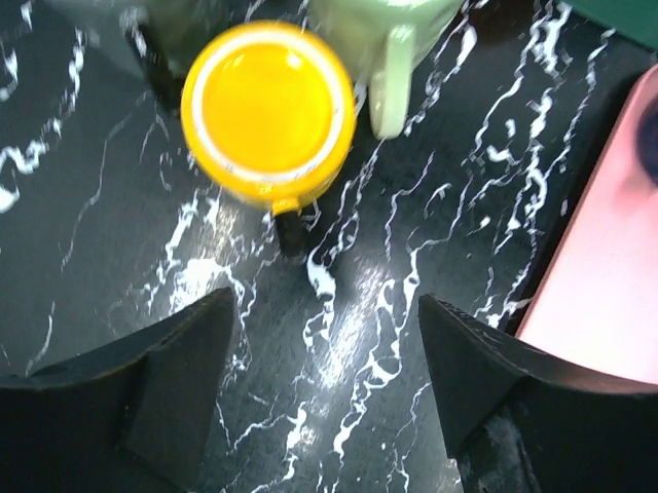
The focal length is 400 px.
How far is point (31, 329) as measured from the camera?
10.38 inches

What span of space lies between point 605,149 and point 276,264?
24.4 cm

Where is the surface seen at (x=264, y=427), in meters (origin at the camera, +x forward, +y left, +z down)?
(0.279, 0.046, 0.124)

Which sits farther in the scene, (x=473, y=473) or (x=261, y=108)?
(x=261, y=108)

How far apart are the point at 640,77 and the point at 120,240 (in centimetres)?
37.1

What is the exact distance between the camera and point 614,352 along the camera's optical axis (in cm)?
29.0

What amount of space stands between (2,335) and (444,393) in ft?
0.953

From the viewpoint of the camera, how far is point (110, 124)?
0.851 ft

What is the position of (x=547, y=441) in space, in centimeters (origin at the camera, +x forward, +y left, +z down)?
(6.4, -3.5, 3.1)

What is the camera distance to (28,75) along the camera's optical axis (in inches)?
10.00

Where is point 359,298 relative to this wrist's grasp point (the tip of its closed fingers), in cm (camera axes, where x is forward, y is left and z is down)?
(12.8, -2.2, 1.4)

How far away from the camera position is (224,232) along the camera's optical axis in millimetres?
269

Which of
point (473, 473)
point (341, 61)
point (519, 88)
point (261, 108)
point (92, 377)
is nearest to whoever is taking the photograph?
point (92, 377)

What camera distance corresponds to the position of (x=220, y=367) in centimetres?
13.7

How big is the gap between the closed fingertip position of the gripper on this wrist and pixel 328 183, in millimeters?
96

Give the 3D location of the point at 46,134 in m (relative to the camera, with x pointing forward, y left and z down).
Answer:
(0.257, 0.184, -0.075)

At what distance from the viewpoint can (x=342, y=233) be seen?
27.4 cm

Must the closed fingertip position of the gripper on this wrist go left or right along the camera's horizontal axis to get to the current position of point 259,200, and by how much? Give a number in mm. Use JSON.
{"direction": "left", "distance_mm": 33}

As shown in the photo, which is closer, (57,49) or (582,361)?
(57,49)

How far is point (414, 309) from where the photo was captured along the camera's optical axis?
11.05 inches

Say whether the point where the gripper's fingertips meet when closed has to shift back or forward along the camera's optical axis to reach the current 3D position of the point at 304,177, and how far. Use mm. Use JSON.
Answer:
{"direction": "forward", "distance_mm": 38}

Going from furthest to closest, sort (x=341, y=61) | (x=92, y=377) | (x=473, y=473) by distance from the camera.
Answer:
1. (x=341, y=61)
2. (x=473, y=473)
3. (x=92, y=377)

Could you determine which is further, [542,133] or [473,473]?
[542,133]

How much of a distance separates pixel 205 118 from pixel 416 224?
0.514ft

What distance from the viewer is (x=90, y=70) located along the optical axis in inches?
10.10

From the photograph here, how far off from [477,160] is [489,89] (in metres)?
0.050

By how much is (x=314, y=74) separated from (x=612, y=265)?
0.252 m
